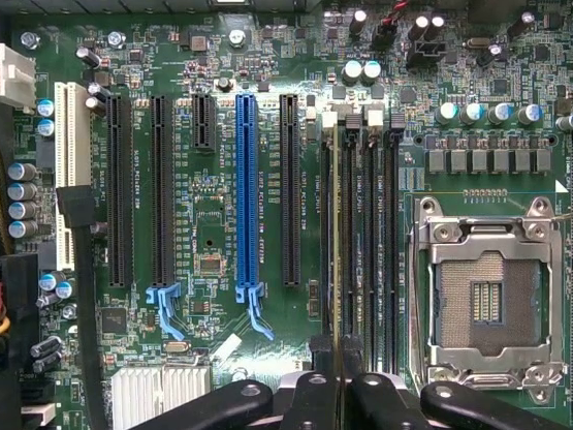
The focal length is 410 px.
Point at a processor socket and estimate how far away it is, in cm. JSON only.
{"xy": [492, 269], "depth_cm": 20.0}
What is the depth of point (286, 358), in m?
0.20
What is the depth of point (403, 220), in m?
0.20
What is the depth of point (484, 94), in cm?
20.2
